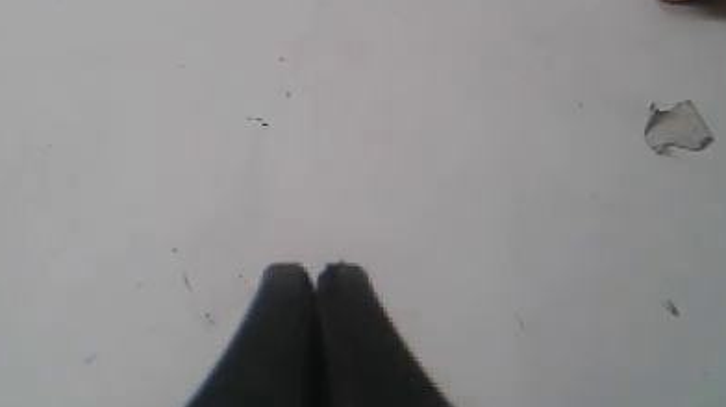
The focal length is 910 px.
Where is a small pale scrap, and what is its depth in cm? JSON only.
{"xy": [676, 128], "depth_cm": 29.5}
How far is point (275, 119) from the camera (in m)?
0.319
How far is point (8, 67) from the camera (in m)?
0.357
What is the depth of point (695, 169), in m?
0.281
